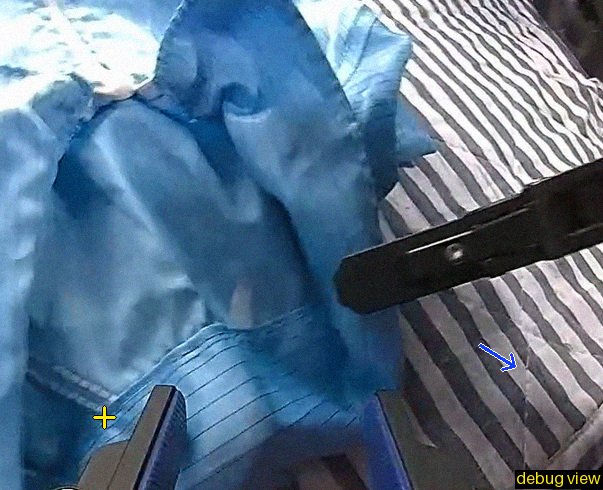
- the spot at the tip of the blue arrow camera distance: 226 mm.
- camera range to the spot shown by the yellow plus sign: 140 mm.
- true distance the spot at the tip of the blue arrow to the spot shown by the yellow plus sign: 176 mm.
